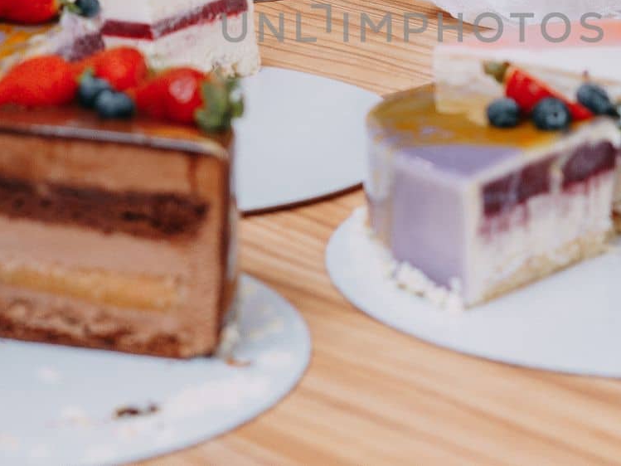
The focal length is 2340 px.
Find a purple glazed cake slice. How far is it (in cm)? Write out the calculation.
Location: (487, 196)
Endpoints: (367, 180), (612, 214)
Span in the image = √((612 − 367)² + (214 − 180)²) = 247 px
Actual span ≈ 8.6 cm
Depth = focal length × actual span ÷ span in the image = 2340 × 8.6 ÷ 247 = 81.5 cm
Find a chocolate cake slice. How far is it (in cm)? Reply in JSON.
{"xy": [89, 233], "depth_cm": 77.5}
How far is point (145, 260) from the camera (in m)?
0.772
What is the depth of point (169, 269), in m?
0.772
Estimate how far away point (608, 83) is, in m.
0.857
